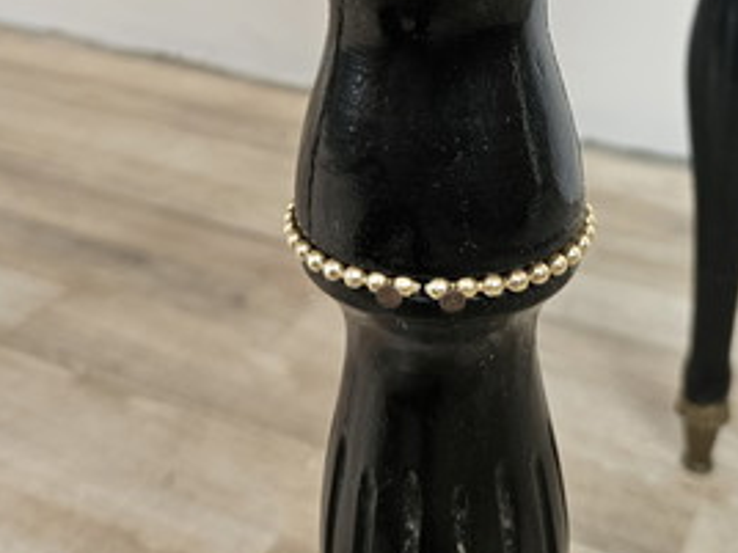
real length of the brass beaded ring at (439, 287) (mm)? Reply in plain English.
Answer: Roughly 67 millimetres.
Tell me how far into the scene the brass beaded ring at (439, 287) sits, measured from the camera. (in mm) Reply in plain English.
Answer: Somewhere near 429 millimetres.
